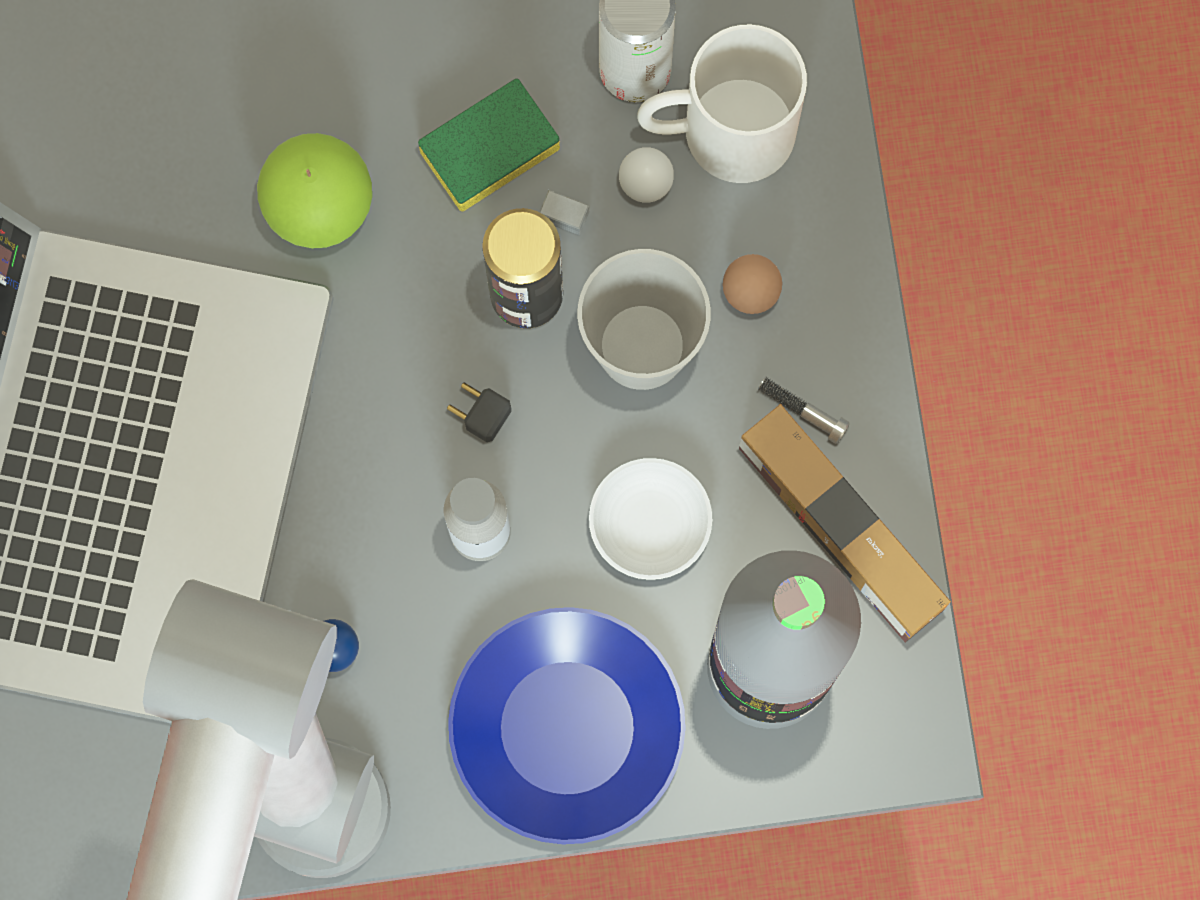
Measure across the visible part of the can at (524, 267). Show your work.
True size: about 5.1 cm
Opposite edges: (486, 270), (561, 266)
Size in the image = sqrt((561 - 486)^2 + (270 - 266)^2) = 75 px
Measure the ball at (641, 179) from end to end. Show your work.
True size: about 3.9 cm
Opposite edges: (627, 194), (665, 156)
Size in the image = sqrt((665 - 627)^2 + (194 - 156)^2) = 54 px
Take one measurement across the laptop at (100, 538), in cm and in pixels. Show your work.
True size: about 32.9 cm
Opposite edges: (63, 701), (166, 254)
Size in the image = sqrt((166 - 63)^2 + (701 - 254)^2) = 459 px
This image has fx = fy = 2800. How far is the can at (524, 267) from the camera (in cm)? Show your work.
Distance = focal length * true size / size in the image = 2800 * 5.1 / 75 = 190.4 cm
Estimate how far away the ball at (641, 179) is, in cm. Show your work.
Distance = focal length * true size / size in the image = 2800 * 3.9 / 54 = 202.2 cm
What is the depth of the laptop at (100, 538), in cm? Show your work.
Distance = focal length * true size / size in the image = 2800 * 32.9 / 459 = 200.7 cm
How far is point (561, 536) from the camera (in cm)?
199.6
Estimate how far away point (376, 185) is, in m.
2.05
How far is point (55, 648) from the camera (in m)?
1.97
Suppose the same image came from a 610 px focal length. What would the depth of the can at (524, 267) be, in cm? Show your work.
Distance = focal length * true size / size in the image = 610 * 5.1 / 75 = 41.5 cm
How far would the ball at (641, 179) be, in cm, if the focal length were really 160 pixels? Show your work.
Distance = focal length * true size / size in the image = 160 * 3.9 / 54 = 11.6 cm
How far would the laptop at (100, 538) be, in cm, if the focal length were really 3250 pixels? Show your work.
Distance = focal length * true size / size in the image = 3250 * 32.9 / 459 = 233.0 cm
